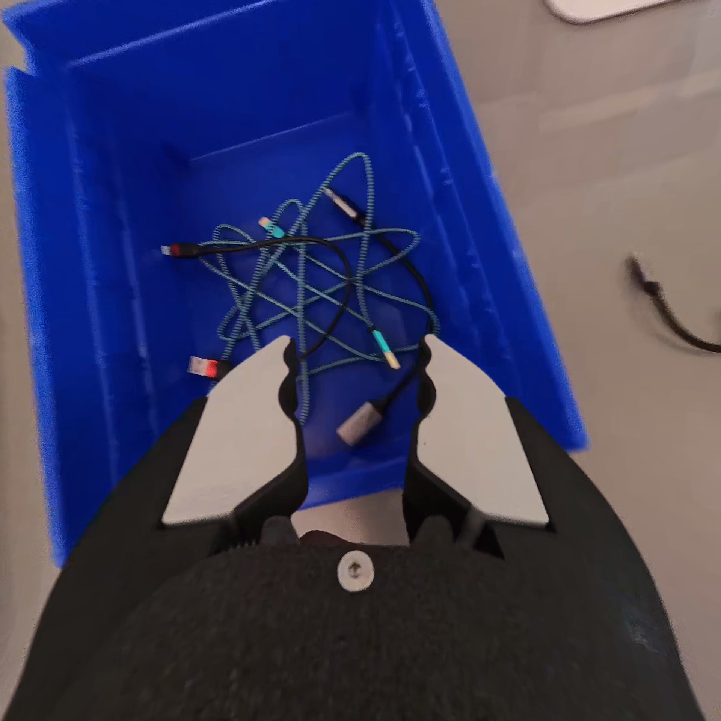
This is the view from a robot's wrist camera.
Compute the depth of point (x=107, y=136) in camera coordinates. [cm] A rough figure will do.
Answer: 20 centimeters
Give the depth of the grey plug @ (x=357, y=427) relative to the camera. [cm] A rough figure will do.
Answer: 21 centimeters
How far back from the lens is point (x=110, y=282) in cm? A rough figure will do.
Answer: 18 centimeters
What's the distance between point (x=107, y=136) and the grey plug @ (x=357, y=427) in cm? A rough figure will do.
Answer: 26 centimeters
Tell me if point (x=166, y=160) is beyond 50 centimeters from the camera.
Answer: No
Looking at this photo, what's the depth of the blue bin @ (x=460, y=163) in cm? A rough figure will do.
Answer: 14 centimeters
